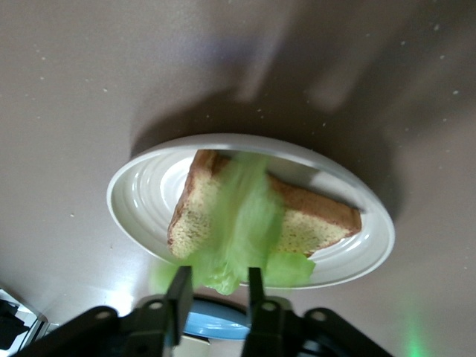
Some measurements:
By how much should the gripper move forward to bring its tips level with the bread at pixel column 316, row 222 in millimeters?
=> 23 mm
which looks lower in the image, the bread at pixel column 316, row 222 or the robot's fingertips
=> The robot's fingertips
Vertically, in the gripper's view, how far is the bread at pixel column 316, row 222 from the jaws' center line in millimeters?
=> Up: 30 mm
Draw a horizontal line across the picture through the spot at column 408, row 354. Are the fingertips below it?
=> No
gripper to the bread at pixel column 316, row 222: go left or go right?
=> Right
